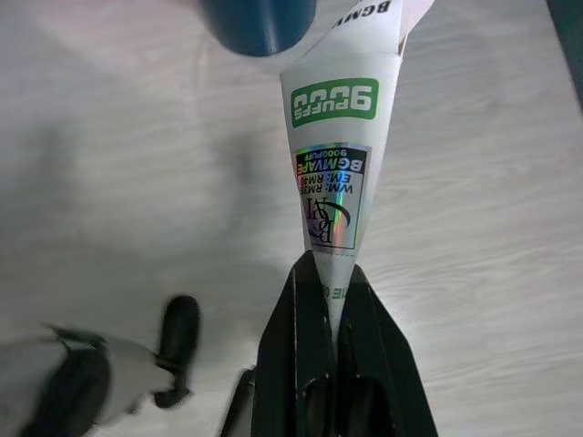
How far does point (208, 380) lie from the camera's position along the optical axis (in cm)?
64.9

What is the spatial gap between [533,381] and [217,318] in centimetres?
54.5

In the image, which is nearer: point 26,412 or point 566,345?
point 26,412

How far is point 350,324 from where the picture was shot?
70mm

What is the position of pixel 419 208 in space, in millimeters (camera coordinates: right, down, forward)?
(227, -7, 664)

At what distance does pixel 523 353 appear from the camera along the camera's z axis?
24.30 inches

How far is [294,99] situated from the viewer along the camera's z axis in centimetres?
8.2

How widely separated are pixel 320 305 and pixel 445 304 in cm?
62.8

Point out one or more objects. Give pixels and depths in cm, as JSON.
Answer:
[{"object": "small white carton", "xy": [335, 145], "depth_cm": 7.5}]

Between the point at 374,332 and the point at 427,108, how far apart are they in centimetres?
71.4

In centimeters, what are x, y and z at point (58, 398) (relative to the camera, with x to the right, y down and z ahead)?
(-19.1, 15.3, 30.1)

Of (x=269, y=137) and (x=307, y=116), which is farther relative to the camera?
(x=269, y=137)

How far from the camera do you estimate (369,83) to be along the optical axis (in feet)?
0.246

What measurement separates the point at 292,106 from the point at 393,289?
617 millimetres

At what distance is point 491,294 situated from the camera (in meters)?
0.631

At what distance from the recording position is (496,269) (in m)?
0.639

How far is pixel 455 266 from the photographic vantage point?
0.640 metres

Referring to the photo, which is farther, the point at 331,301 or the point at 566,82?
the point at 566,82
